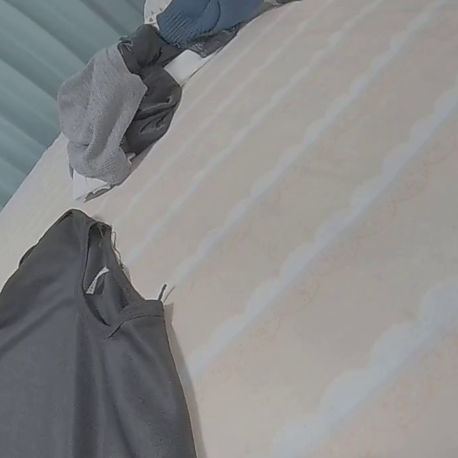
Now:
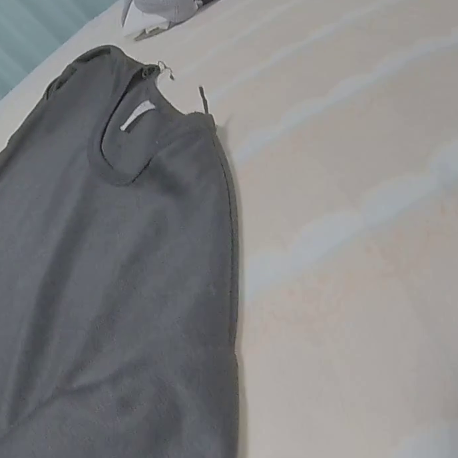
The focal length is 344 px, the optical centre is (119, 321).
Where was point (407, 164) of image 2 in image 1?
[305, 401]
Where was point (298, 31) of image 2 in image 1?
[217, 212]
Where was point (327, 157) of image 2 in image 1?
[246, 392]
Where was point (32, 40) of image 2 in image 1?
out of view
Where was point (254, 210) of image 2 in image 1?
[197, 444]
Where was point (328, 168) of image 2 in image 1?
[246, 405]
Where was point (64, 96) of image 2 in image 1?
[36, 276]
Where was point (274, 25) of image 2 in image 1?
[197, 200]
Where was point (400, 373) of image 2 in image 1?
out of view
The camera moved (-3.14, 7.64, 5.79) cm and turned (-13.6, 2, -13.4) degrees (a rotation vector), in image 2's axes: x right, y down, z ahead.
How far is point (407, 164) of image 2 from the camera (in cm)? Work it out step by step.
In image 1: (305, 401)
Lens distortion: too large to triangulate
Estimated depth ~ 9.5 cm
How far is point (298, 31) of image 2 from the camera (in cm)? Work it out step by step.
In image 1: (217, 212)
Lens distortion: too large to triangulate
Estimated depth ~ 17.7 cm
